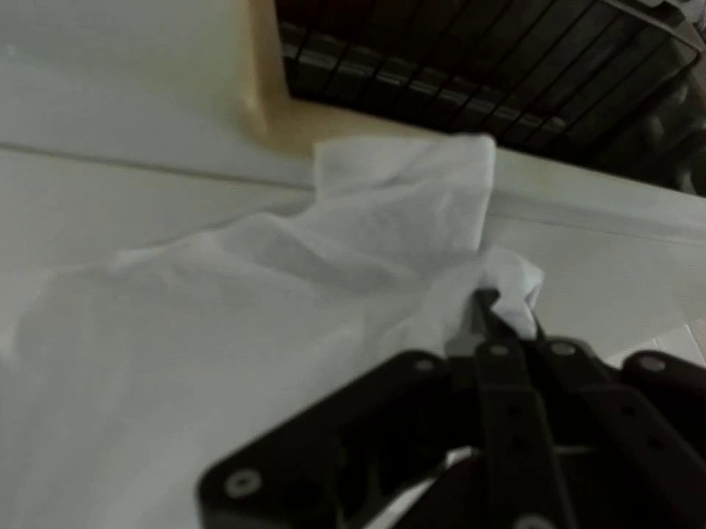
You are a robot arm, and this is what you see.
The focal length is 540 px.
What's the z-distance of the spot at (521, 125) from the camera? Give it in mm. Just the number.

357

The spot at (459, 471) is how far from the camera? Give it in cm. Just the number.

9.0

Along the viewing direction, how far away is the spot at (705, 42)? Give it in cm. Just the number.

30.2

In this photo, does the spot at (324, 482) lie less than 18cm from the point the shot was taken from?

Yes

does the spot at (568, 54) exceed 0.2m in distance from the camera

Yes

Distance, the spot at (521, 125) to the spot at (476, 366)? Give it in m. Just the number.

0.281

